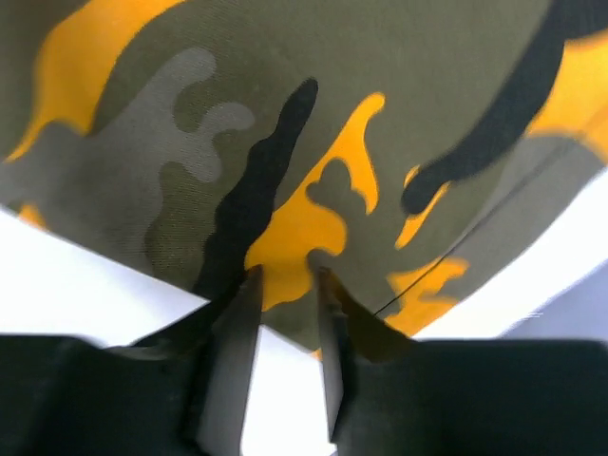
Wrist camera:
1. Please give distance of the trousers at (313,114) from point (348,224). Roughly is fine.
5 cm
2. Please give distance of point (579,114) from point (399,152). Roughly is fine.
7 cm
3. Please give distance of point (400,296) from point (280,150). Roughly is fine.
9 cm
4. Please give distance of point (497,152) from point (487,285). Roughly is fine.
7 cm
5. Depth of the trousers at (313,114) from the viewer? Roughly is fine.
12 cm
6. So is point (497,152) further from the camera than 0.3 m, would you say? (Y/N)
N
